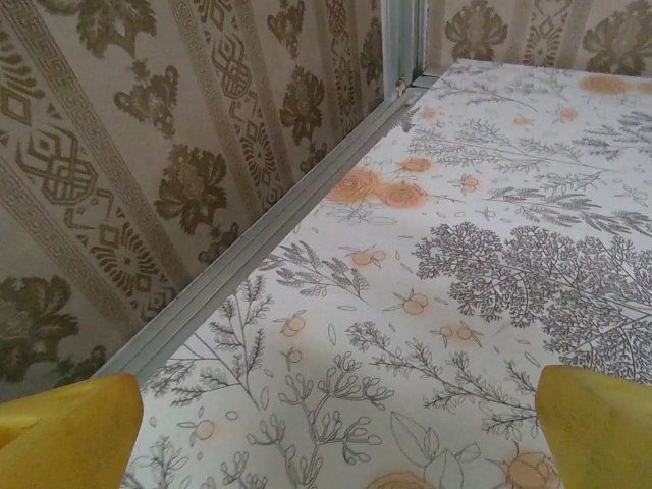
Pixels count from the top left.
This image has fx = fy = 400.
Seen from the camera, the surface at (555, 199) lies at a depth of 26.7 cm.
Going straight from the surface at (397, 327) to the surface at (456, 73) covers 32.5 cm.
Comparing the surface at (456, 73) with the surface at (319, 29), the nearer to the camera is the surface at (319, 29).
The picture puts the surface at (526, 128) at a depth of 33.1 cm.
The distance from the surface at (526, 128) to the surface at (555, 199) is 9.3 cm.
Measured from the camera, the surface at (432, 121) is 35.9 cm away.
